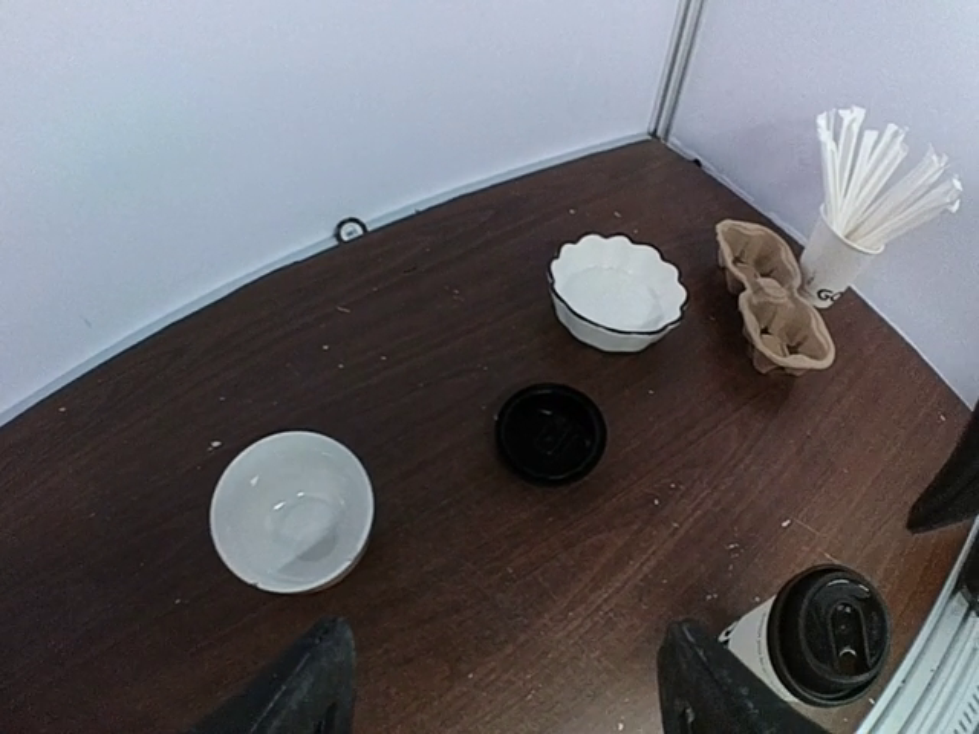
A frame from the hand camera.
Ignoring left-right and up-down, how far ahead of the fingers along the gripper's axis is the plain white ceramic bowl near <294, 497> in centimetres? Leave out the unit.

22.8

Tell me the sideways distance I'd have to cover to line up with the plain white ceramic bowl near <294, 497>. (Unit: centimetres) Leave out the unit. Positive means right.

-16.1

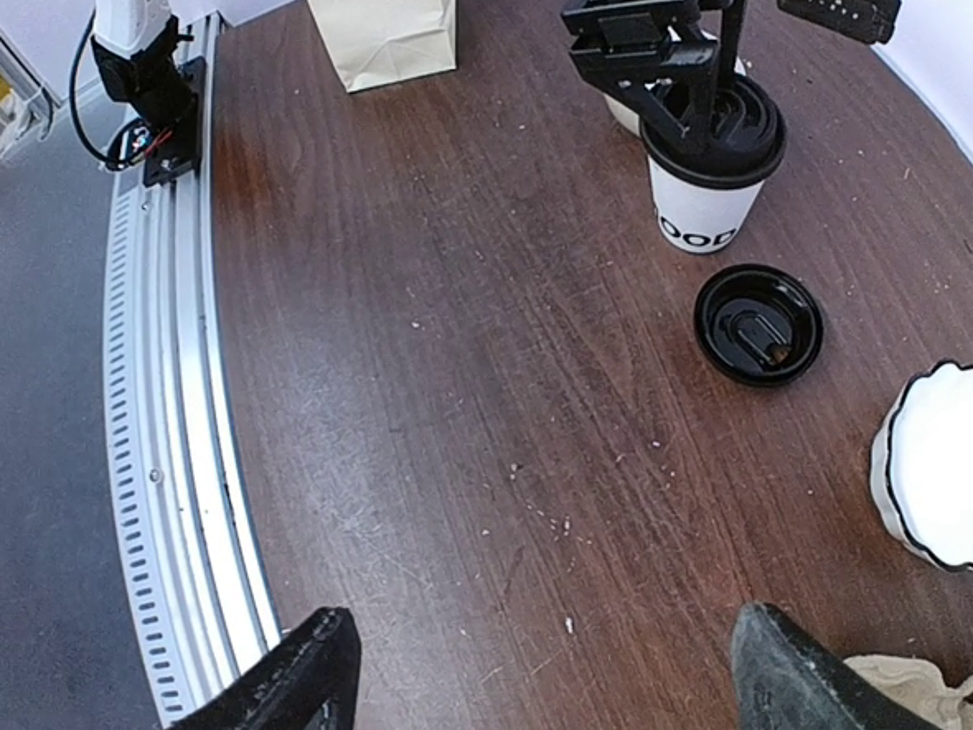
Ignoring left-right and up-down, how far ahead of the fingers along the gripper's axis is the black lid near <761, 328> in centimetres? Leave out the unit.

27.4

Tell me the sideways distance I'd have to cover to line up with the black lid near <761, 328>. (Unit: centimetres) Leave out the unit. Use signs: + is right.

15.1

